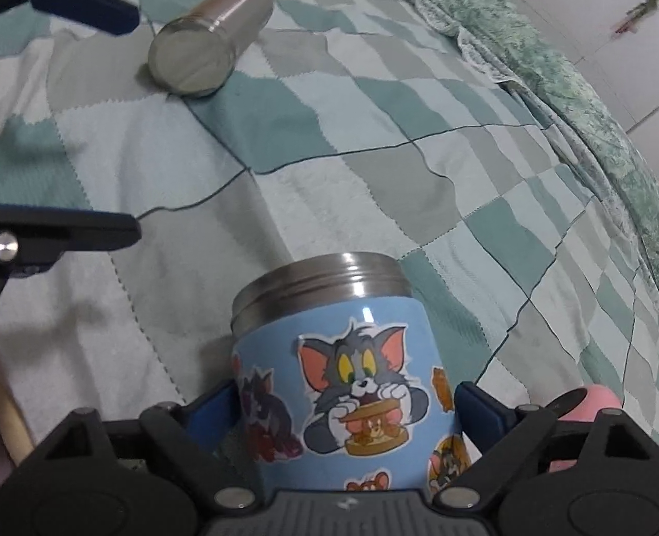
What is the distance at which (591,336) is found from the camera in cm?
38.4

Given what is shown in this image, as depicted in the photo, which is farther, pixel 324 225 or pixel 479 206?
pixel 479 206

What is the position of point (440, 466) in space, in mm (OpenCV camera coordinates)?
(31, 56, 96)

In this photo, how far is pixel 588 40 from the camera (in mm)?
1358

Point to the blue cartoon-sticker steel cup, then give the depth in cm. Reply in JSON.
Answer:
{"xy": [348, 381], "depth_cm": 9.9}

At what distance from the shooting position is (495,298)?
0.308m

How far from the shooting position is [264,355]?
107 millimetres

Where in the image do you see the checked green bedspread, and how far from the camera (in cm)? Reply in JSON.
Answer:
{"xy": [399, 170], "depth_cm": 32.8}

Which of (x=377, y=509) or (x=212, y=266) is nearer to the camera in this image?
(x=377, y=509)

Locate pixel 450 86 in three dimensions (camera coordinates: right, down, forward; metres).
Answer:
(0.183, -0.285, 0.527)

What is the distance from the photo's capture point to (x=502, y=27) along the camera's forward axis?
79.8 centimetres

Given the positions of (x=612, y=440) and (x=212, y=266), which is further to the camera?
(x=212, y=266)

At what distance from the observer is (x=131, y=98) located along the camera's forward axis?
218mm

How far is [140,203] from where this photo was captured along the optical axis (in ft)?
0.595

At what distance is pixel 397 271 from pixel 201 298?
0.334ft

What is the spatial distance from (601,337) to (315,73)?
0.461 meters

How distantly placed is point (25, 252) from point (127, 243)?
37mm

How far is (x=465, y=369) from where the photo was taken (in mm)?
246

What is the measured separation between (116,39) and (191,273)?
0.218 m
